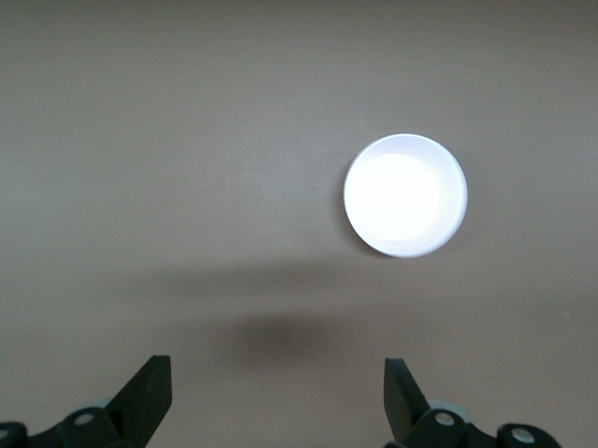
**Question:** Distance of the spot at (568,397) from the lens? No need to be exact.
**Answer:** 42 cm

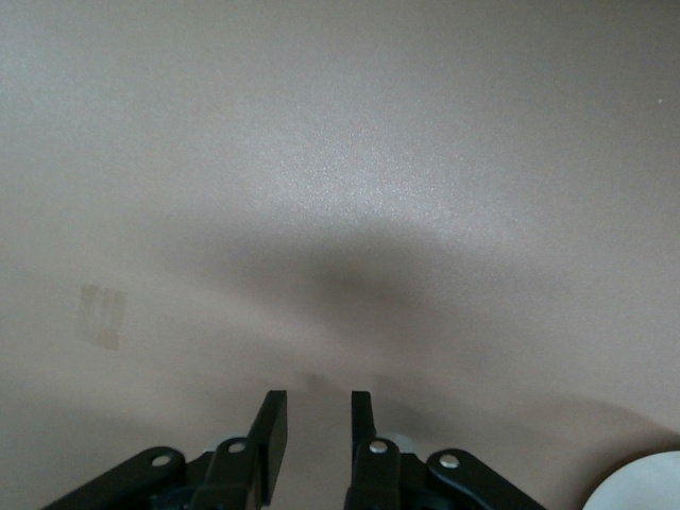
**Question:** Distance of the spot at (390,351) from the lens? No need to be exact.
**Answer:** 19 cm

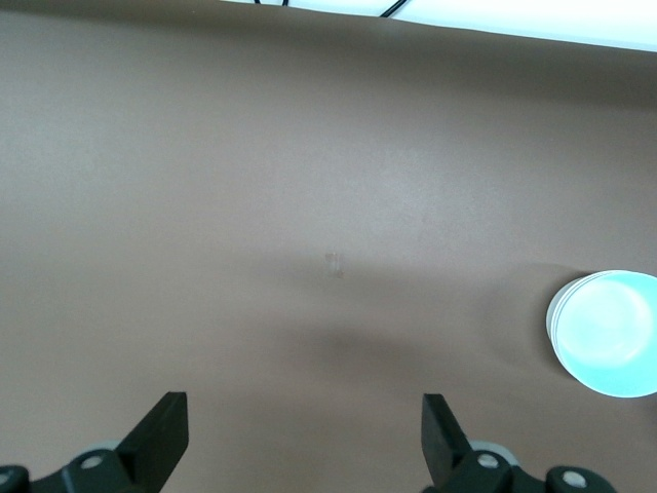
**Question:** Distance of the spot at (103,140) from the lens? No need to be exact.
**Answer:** 49 cm

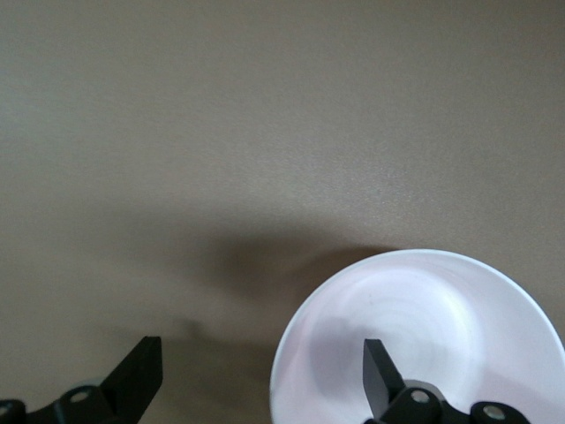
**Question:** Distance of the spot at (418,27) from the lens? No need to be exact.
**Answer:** 17 cm

